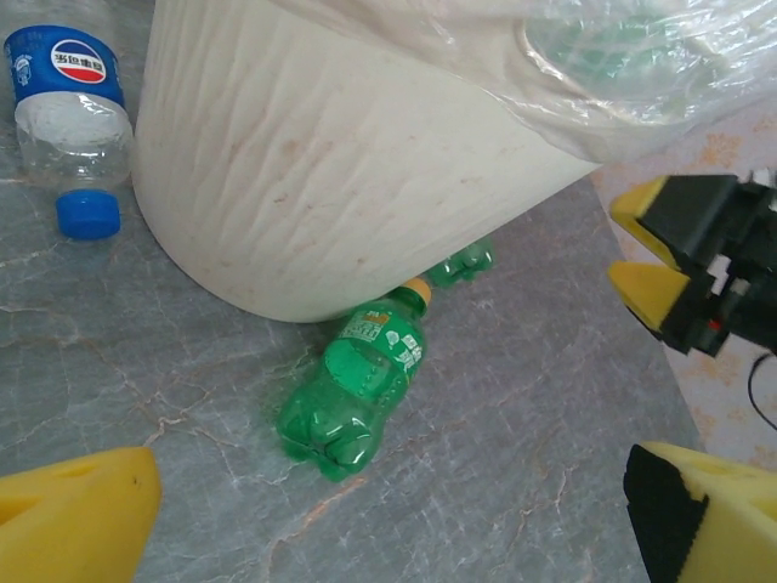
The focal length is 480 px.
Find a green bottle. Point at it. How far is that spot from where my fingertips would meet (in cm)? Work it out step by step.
Where the fingertips would meet: at (388, 469), depth ≈ 9.4 cm
Green bottle: at (333, 418), depth ≈ 26.6 cm
Forward = object depth − fingertip depth = 26.6 − 9.4 = 17.2 cm
Right of the fingertips ≈ -2.9 cm
Down from the fingertips ≈ 3.5 cm
Total distance = √(forward² + right² + down²) = √(17.2² + (-2.9)² + 3.5²) = 17.8 cm
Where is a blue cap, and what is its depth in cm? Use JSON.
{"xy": [88, 213], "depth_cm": 25.9}
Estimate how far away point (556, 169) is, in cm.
19.1
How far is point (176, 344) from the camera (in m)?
0.288
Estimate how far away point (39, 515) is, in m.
0.067
